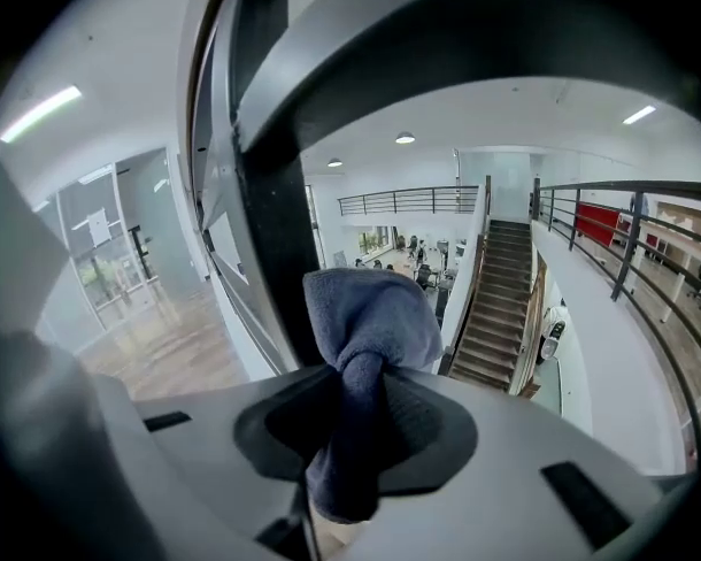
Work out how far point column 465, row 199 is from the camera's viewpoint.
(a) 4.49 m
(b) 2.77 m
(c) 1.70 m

a

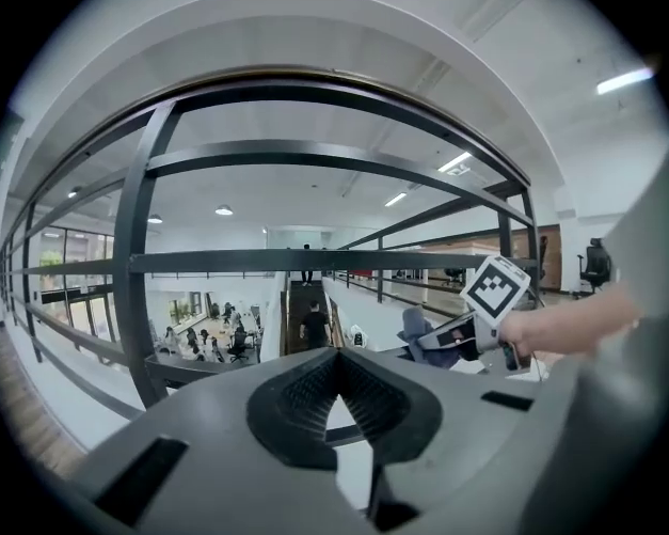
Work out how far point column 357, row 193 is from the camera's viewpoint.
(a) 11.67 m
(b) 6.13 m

b

